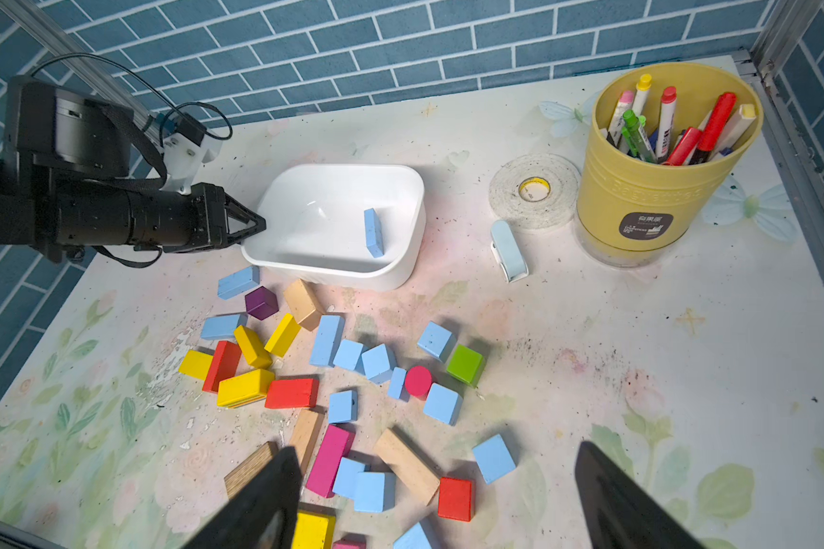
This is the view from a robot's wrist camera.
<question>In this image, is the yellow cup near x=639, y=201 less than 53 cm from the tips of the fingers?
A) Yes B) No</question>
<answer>A</answer>
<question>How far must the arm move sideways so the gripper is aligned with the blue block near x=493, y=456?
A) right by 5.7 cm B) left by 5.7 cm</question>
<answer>A</answer>
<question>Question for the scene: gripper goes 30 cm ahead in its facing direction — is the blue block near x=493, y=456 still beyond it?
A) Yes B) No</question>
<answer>B</answer>
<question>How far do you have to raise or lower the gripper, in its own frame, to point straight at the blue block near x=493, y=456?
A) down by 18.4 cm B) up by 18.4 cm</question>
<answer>A</answer>
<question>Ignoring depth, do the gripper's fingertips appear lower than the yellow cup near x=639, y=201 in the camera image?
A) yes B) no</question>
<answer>A</answer>
